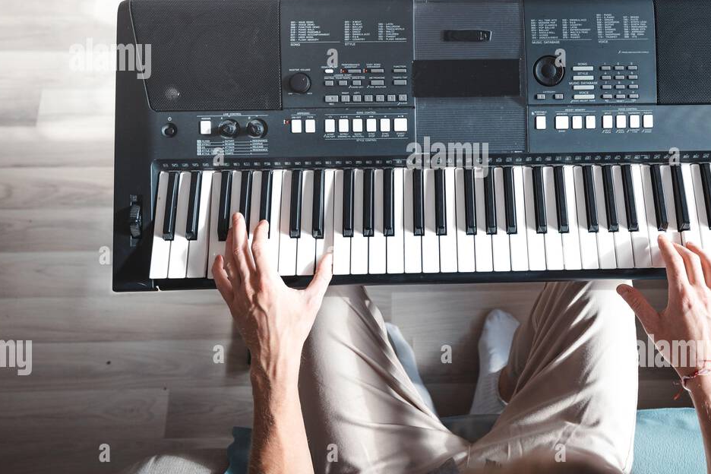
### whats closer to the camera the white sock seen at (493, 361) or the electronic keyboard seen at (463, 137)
The electronic keyboard, I think.

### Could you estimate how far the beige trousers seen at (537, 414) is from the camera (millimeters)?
I'd estimate 1096 mm.

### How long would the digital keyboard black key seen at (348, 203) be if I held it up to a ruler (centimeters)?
I'd guess 9.4 cm.

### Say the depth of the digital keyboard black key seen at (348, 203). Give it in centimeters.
It's about 108.8 cm away.

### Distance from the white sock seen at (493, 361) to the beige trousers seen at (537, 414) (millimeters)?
My estimate is 323 mm.

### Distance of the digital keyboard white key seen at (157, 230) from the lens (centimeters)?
107.7 cm from the camera.

